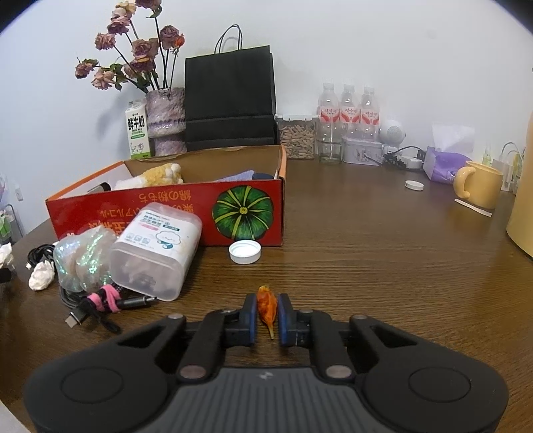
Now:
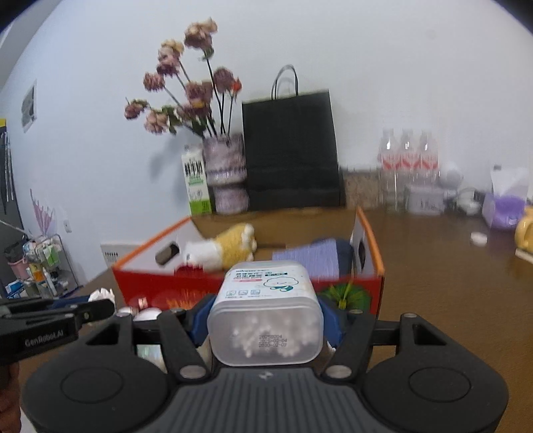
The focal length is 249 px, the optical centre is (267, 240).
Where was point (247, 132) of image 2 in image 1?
[187, 84]
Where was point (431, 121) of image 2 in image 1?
[375, 80]
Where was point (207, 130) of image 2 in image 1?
[150, 85]
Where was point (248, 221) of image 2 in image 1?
[176, 160]
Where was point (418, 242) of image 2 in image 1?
[347, 183]
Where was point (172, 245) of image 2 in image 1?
[103, 184]
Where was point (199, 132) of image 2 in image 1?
[143, 87]
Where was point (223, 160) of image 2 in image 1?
[163, 112]
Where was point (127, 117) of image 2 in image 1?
[77, 76]
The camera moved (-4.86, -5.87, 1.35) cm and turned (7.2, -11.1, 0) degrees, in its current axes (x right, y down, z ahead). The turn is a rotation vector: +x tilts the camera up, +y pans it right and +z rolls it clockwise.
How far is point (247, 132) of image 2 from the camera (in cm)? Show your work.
Same point in image 1: (187, 84)
Lens distortion: too large to triangulate
Depth: about 64.5 cm
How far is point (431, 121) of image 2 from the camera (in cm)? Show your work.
Same point in image 1: (375, 80)
Lens distortion: too large to triangulate
Depth: about 56.0 cm
